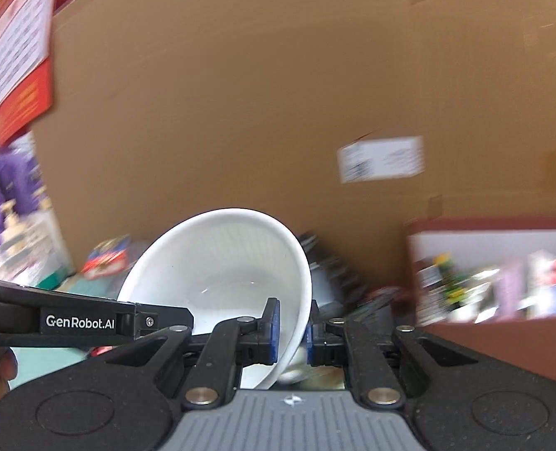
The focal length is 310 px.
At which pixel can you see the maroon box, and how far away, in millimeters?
(517, 327), 143 millimeters

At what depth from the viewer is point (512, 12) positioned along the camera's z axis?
197 mm

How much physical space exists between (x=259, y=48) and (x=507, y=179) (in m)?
0.313

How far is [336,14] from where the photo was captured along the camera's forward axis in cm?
26.1

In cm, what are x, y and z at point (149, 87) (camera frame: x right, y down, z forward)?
(-17.0, -18.0, 35.2)

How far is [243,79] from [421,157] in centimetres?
21.2

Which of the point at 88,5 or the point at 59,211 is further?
the point at 59,211

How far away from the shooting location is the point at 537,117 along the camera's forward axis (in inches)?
9.37

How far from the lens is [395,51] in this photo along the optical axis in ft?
0.856

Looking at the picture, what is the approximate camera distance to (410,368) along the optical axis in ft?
0.224

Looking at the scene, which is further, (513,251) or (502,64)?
(513,251)

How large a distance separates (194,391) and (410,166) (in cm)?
31.1

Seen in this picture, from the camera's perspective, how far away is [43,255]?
55.7cm

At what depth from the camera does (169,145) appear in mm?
377

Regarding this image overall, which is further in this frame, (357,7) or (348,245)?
(348,245)

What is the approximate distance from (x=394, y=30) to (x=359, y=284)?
0.924ft

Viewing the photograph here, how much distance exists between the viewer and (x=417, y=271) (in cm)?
23.4

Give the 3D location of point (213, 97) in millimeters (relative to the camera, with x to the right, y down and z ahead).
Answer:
(-77, -149, 336)
